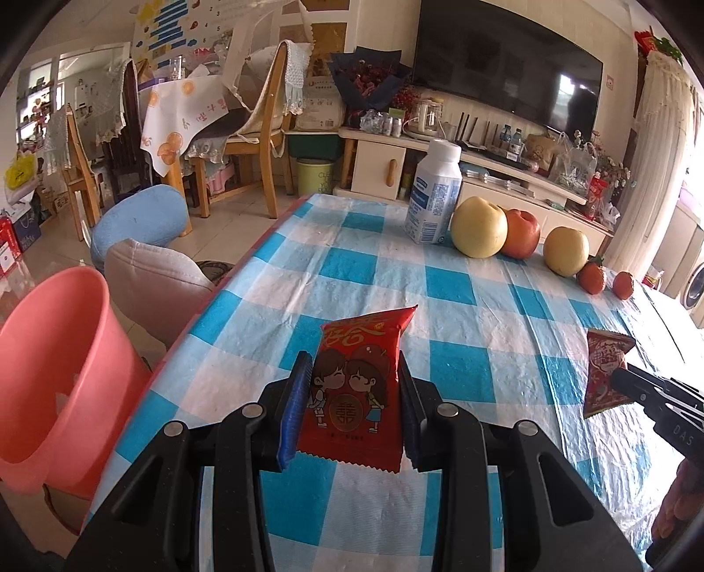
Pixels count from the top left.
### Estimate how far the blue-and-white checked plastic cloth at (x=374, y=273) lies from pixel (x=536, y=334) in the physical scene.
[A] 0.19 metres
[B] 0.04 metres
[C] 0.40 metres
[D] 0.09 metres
[A]

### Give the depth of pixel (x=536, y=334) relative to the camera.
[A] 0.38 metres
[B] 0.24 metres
[B]

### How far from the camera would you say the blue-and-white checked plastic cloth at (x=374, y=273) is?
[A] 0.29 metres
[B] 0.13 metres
[A]

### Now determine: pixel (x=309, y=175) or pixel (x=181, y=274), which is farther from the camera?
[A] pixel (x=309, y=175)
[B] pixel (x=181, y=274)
[A]

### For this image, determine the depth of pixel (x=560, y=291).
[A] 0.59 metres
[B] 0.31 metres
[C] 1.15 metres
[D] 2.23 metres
[B]

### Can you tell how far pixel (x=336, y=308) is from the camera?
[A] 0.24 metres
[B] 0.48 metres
[A]

